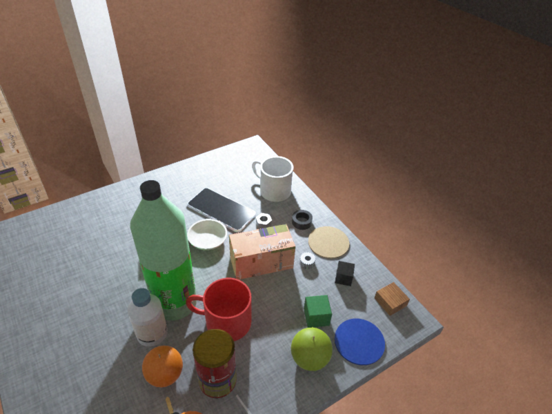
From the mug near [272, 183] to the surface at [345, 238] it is 0.214 m.
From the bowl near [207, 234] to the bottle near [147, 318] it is 0.292 m.
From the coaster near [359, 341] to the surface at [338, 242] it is 0.246 m.
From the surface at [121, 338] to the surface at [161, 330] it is 0.087 m.
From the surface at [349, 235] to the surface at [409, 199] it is 1.321 m.
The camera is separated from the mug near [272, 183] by 1.080 m.
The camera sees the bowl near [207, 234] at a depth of 1.032 m.
